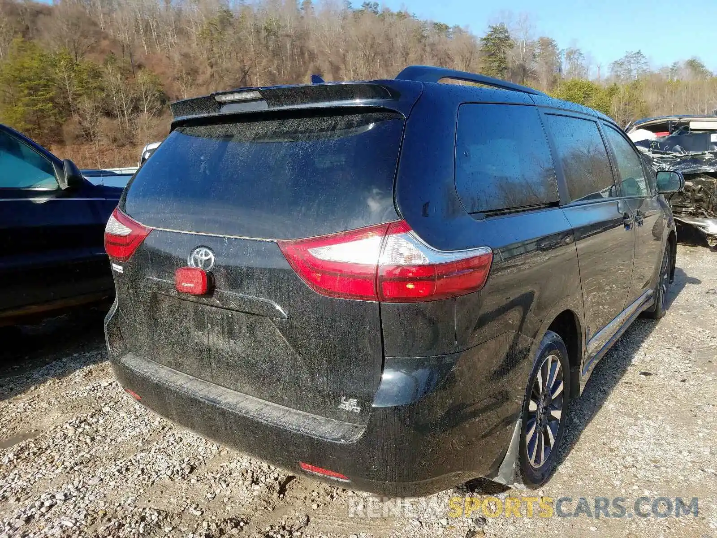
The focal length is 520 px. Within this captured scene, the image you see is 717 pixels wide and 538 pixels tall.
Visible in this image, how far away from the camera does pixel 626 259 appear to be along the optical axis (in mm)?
3402

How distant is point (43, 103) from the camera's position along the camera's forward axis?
5372 centimetres

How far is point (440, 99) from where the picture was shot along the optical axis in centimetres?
195

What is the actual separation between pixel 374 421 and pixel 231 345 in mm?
624

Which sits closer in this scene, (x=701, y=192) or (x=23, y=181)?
(x=23, y=181)

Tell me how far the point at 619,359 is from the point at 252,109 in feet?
11.0

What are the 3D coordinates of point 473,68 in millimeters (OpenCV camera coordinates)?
(14415, -24995, 65250)

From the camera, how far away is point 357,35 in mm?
79000

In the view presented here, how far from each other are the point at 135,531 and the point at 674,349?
402cm

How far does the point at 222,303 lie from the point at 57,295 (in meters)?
2.60

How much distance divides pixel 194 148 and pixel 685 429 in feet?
9.98

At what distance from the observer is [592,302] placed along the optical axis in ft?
9.21

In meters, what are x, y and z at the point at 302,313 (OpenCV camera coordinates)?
(-0.19, 0.15, 1.74)

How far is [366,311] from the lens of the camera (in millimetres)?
1649

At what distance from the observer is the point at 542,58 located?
245ft

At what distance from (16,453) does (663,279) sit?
16.7 ft

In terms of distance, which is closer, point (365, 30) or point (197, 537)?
point (197, 537)

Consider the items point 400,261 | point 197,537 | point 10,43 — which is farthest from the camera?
point 10,43

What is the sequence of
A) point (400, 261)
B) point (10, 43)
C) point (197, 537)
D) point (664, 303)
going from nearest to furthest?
1. point (400, 261)
2. point (197, 537)
3. point (664, 303)
4. point (10, 43)

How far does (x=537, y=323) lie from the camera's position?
213cm

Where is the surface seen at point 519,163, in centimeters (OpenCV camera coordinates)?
(71, -47, 230)

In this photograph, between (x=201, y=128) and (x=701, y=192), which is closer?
(x=201, y=128)

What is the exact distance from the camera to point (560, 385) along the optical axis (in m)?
2.55
